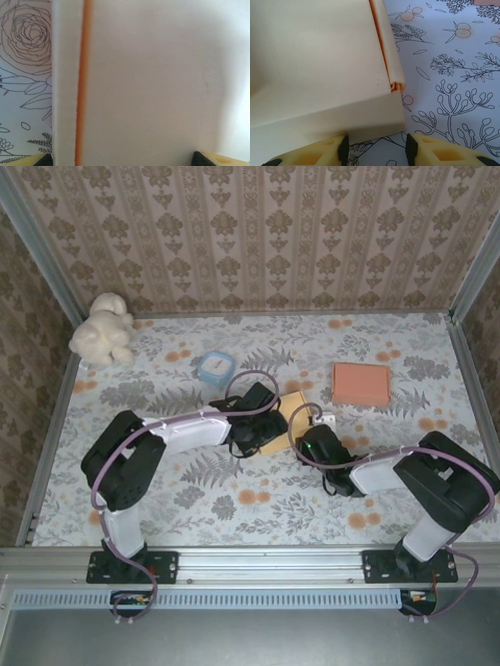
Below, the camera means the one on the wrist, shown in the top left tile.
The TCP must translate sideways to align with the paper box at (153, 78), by 14 millimeters right.
